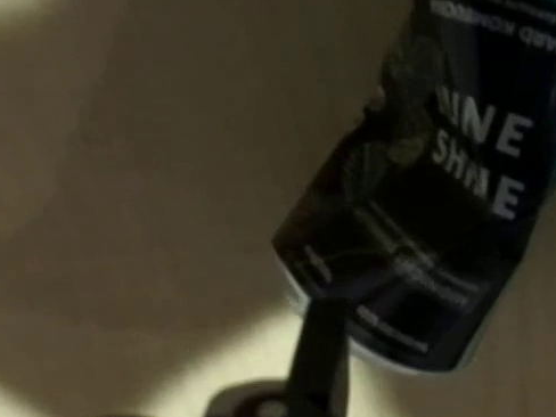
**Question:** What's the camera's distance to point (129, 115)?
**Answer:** around 267 mm

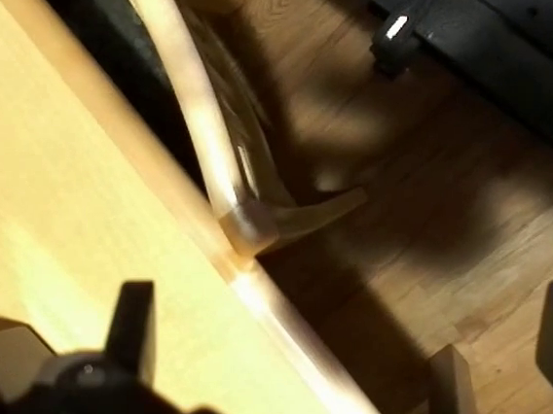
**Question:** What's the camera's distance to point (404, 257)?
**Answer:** around 1280 mm

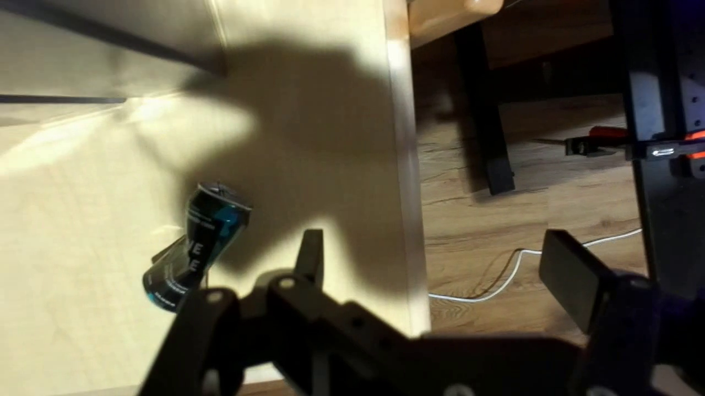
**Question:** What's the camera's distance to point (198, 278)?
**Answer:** around 357 mm

